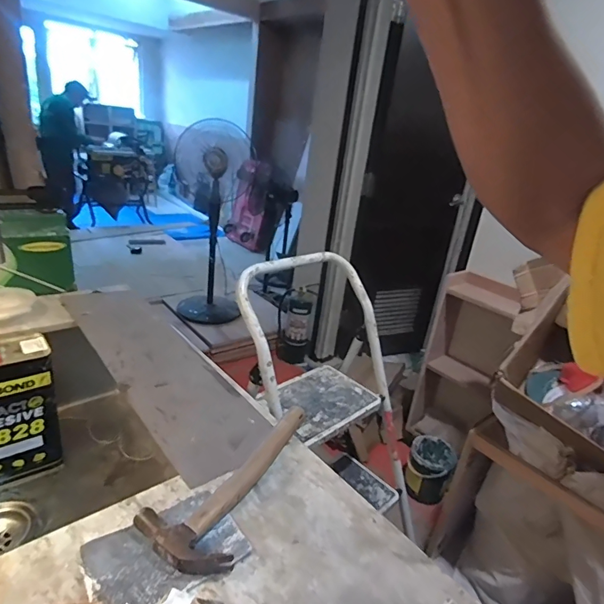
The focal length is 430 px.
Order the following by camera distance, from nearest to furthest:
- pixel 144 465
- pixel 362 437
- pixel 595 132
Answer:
pixel 595 132 → pixel 144 465 → pixel 362 437

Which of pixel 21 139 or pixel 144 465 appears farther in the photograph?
pixel 21 139

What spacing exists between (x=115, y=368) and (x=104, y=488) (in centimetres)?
22.9

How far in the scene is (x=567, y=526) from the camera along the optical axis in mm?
1057

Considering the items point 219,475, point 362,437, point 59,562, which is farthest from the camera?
point 362,437

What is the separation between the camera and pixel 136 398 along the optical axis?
678mm

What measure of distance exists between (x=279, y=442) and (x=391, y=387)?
5.126 ft

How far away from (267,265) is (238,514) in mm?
550

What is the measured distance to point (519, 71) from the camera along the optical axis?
233 millimetres

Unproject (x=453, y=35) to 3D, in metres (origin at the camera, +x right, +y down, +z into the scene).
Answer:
(0.076, -0.135, 0.216)

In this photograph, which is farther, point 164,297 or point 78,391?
point 164,297

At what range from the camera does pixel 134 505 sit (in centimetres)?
49.5

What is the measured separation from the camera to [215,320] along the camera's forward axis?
257.9 cm

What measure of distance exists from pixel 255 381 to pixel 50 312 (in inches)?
18.25

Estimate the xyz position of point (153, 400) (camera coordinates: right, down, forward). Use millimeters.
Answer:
(-235, 156, 678)

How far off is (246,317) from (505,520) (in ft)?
3.23

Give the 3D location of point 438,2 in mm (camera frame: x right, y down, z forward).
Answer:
(66, -144, 206)

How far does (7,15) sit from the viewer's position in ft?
4.28

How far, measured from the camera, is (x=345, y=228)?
8.229 ft

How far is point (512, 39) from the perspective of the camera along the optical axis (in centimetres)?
22.1

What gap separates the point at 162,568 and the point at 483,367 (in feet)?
4.95

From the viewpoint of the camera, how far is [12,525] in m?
0.70

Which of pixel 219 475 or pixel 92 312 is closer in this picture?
pixel 219 475
